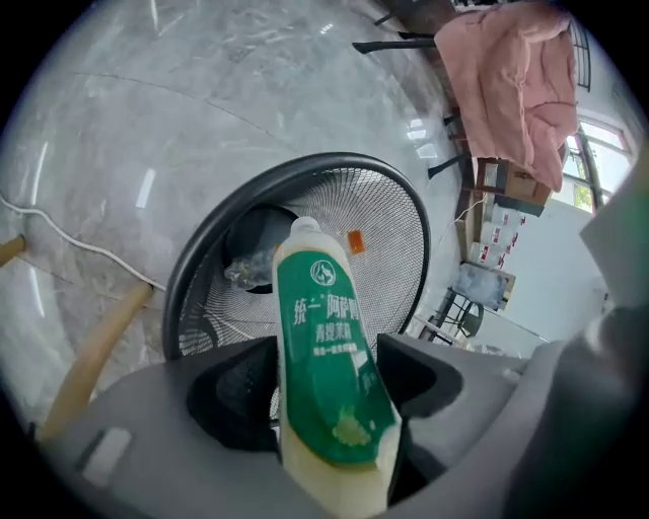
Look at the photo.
> Estimate depth: the spot at pixel [211, 186]. Measure in m.
Roughly 0.212 m
> Estimate depth: the spot at pixel [289, 139]. Measure in m.
Roughly 0.253 m
> Estimate depth: the spot at pixel [203, 155]. Measure in m.
Roughly 0.184 m
> Estimate depth: the spot at pixel [451, 225]. Measure in m.
Roughly 1.036 m
> Estimate depth: the spot at pixel [225, 323]. Measure in m.
Roughly 0.302 m
